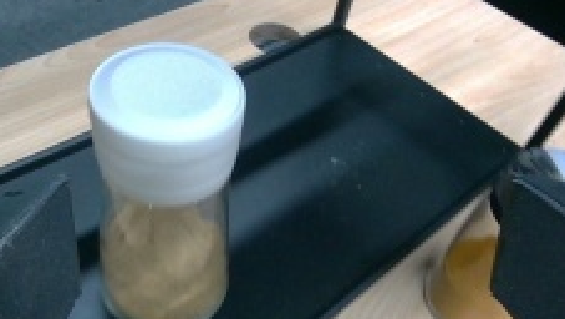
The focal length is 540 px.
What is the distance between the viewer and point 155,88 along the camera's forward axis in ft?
0.659

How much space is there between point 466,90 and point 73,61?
337mm

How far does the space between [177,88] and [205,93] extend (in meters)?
0.010

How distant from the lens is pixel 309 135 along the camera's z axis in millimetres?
402

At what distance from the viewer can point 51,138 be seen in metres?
0.370

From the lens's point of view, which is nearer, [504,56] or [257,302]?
[257,302]

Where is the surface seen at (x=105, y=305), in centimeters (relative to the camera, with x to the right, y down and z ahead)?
(-9.2, 7.6, 27.0)

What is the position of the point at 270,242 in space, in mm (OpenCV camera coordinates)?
(-8, 51, 323)

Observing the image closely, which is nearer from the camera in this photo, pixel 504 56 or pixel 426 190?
pixel 426 190

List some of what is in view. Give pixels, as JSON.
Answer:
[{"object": "white-capped jar", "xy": [165, 195]}]

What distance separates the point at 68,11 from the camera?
1977mm

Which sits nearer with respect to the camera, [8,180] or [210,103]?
[210,103]

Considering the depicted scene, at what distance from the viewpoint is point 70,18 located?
1946 mm

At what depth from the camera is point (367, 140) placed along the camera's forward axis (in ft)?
1.342

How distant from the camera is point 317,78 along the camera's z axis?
456 millimetres

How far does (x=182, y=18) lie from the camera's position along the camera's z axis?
512mm

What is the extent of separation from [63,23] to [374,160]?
1.806 metres

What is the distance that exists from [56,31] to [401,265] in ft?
6.032
